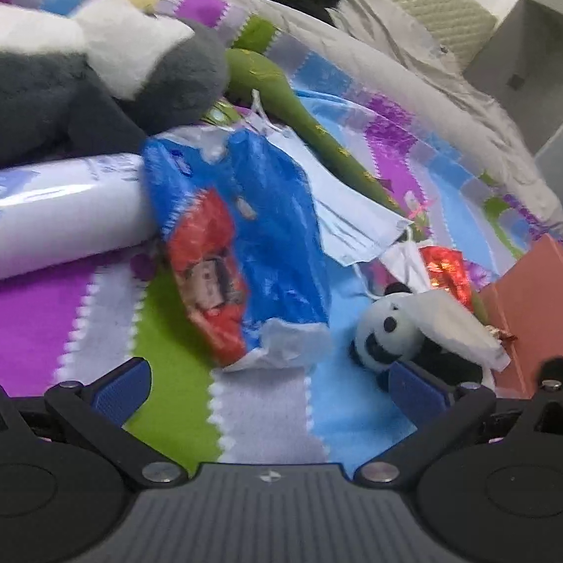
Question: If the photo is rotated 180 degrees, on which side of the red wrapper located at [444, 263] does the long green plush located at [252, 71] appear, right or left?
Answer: right

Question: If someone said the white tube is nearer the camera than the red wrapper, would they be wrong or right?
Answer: right

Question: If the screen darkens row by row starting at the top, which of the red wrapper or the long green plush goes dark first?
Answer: the long green plush

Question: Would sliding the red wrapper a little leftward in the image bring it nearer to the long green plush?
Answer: yes

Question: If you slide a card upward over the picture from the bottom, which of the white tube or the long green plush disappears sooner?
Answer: the white tube

